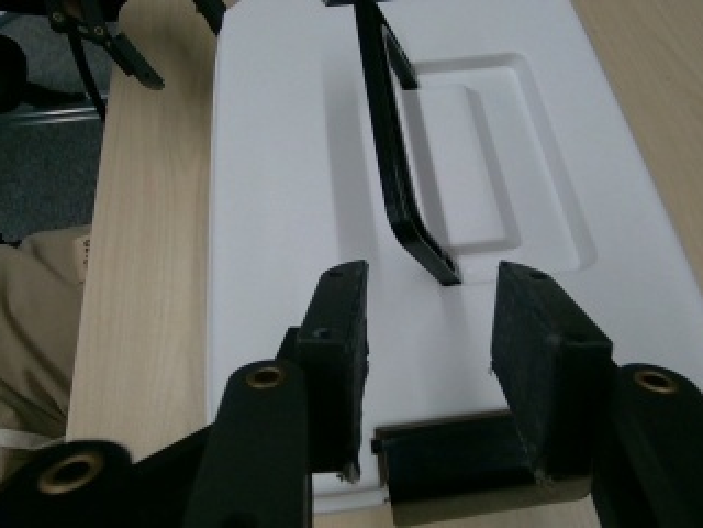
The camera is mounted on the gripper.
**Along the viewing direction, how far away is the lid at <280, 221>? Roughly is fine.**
19 cm.

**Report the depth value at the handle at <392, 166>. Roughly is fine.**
14 cm.

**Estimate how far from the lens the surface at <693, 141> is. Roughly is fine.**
36 cm.

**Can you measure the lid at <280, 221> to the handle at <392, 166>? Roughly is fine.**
6 cm.

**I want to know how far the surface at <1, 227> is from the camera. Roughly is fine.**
117 cm.

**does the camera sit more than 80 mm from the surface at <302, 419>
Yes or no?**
No.

